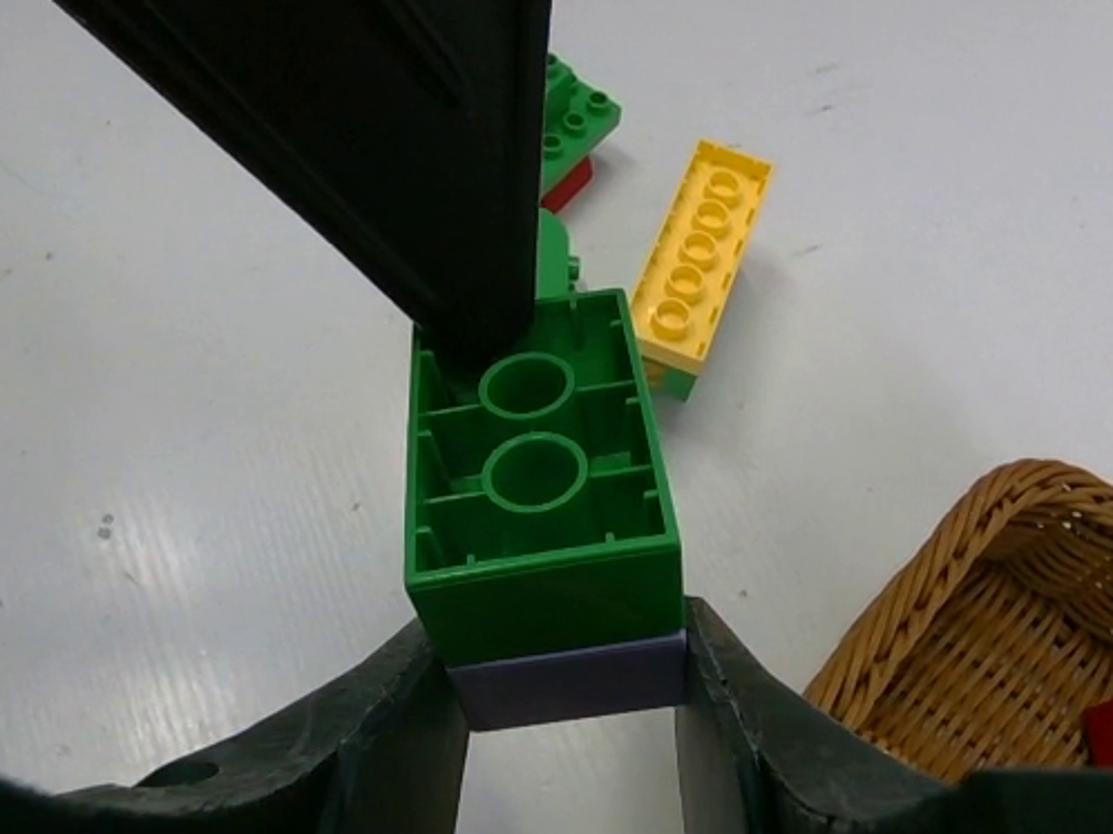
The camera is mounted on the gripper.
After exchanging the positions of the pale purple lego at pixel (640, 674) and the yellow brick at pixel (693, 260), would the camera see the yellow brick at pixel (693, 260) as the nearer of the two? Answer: yes
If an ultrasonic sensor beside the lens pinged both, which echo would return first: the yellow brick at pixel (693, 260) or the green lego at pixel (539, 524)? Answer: the green lego
